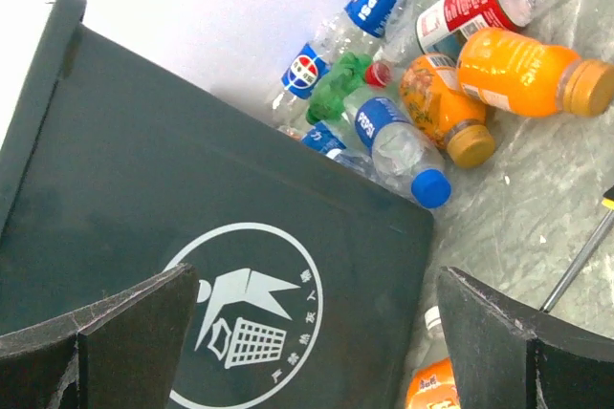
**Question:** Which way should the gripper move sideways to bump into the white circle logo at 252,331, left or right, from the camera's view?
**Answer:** Left

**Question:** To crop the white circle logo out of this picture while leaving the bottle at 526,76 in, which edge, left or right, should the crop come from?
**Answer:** Left

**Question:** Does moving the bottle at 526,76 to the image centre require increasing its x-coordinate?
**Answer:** No

